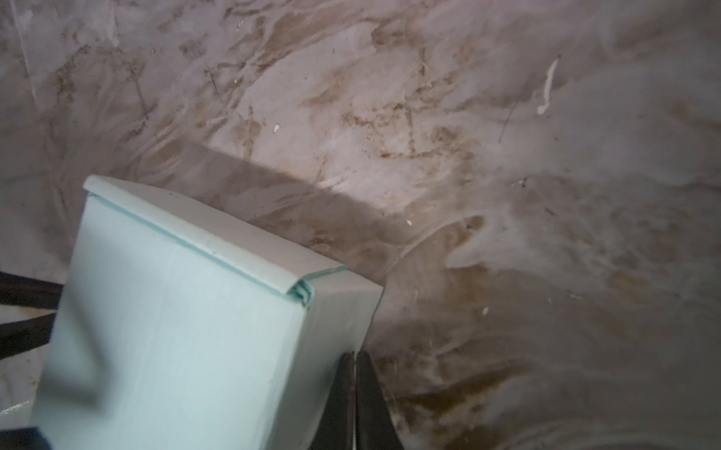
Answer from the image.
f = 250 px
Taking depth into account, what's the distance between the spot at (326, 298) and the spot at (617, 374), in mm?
94 millimetres
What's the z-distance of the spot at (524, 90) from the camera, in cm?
9.1 centimetres
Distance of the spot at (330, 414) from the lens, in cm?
6.6 centimetres
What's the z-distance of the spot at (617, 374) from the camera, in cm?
7.9 centimetres
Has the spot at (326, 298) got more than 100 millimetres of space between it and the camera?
No
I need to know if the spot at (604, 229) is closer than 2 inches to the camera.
No
